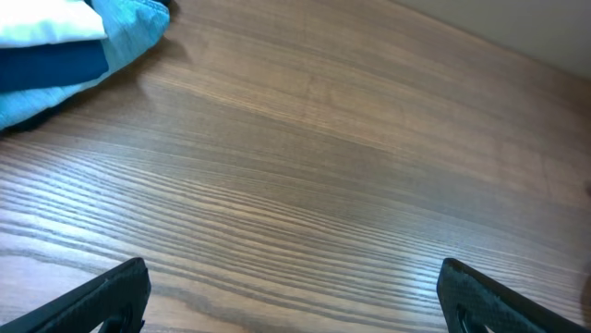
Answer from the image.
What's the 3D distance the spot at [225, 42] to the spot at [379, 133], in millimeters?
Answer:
Approximately 273 mm.
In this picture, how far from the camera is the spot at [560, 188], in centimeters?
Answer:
Approximately 54.9 cm.
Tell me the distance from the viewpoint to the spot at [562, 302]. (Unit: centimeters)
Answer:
Approximately 44.2 cm.
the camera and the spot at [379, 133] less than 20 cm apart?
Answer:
No.
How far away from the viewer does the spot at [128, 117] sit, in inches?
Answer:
Approximately 14.1 in.
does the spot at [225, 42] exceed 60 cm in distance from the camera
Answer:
No.
